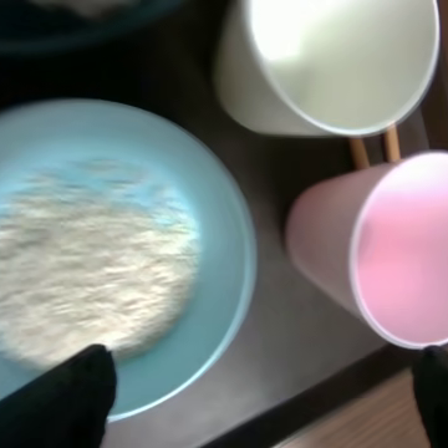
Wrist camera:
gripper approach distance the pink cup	0.11 meters.
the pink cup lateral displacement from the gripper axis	Right 0.07 meters.
